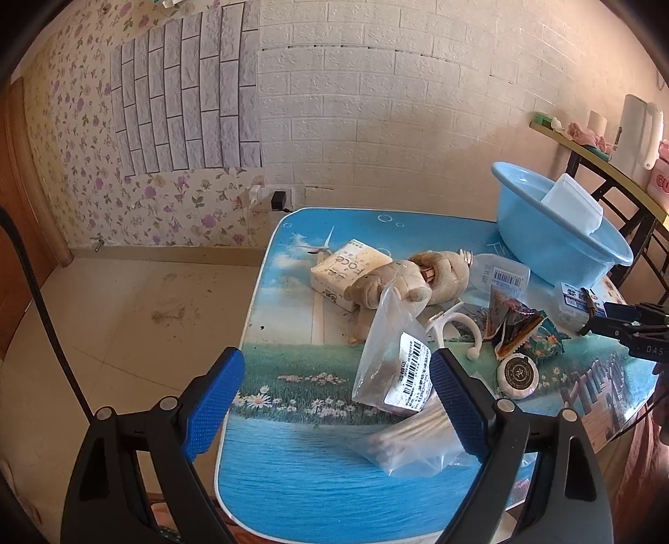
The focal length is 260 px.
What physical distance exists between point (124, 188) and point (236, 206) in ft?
1.91

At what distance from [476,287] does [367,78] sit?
2.178 feet

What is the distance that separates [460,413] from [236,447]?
5.13 inches

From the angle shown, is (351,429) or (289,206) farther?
(289,206)

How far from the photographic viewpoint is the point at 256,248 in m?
1.00

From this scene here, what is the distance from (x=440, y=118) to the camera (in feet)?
2.02

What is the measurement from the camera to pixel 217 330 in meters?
0.83

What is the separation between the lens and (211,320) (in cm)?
85.3

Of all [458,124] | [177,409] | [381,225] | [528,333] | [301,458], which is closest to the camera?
[177,409]

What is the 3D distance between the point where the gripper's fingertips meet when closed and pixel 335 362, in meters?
0.05

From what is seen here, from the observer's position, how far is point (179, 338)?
30.88 inches

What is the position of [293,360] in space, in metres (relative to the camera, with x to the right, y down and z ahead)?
(-0.031, 0.058, 0.177)

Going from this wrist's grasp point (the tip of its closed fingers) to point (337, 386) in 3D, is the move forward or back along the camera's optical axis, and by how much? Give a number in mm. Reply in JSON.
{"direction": "forward", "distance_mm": 32}

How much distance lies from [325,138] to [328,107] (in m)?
0.10

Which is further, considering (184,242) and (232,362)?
(184,242)

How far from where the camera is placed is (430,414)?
0.13m

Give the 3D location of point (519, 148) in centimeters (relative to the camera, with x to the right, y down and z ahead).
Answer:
(62.5, -44.8, 62.7)

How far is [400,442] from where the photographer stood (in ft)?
0.36

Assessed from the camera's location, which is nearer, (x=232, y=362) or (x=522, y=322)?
(x=232, y=362)

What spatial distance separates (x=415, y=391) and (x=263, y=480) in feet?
0.34

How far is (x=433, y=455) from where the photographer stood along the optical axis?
0.330ft

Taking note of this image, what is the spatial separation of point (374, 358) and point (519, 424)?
71mm

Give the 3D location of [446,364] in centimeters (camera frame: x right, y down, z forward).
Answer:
(4.5, 3.4, 9.4)

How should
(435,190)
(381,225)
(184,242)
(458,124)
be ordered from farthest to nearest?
(184,242), (435,190), (458,124), (381,225)

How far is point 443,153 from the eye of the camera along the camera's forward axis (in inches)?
27.33

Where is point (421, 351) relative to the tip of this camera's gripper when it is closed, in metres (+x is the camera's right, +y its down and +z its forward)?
(0.049, 0.007, 0.007)

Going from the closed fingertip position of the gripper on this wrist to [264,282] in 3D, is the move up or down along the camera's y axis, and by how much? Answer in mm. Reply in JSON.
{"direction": "up", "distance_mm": 32}
